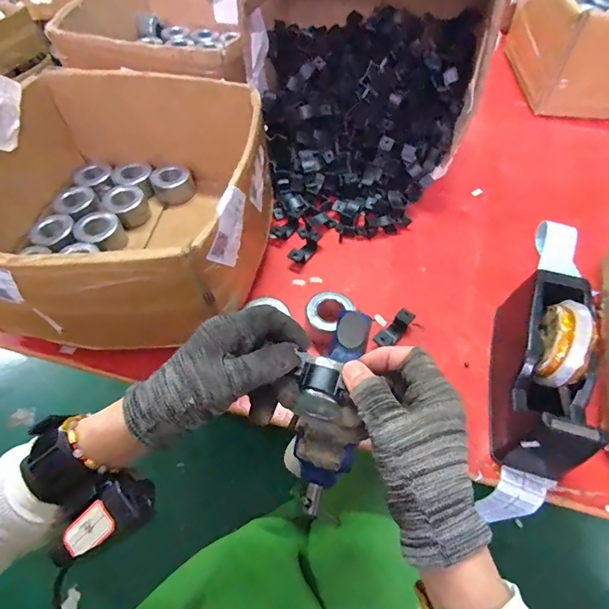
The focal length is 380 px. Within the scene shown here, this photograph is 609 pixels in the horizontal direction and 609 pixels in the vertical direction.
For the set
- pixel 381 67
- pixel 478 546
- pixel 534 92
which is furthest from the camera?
pixel 534 92

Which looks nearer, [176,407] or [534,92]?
[176,407]

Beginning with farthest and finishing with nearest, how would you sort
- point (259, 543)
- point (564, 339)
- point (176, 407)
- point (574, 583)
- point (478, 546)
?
point (574, 583) > point (259, 543) > point (564, 339) > point (176, 407) > point (478, 546)

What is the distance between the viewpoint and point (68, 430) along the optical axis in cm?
26.6

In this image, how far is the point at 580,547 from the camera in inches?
46.18

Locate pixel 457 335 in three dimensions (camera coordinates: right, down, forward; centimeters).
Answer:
(20.1, 4.1, 50.4)

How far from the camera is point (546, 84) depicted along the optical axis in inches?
29.27

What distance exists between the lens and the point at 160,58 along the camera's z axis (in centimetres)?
60.8

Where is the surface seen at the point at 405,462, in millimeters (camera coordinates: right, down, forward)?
(59, 93, 225)

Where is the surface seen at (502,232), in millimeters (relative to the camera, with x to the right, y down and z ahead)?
(317, -115, 613)

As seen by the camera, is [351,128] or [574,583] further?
[574,583]

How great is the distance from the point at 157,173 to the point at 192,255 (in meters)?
0.35

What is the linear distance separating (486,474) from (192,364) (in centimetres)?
32.7

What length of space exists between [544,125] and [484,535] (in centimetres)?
85.1

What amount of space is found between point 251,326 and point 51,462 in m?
0.16

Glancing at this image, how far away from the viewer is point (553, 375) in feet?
1.24

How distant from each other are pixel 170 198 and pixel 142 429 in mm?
472

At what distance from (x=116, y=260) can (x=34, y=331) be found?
0.732ft

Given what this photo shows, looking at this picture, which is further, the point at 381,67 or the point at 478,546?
the point at 381,67

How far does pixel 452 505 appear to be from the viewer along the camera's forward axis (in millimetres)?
217

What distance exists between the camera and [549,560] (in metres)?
1.20

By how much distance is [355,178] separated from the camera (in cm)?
61.0

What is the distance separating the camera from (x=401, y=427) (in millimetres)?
233
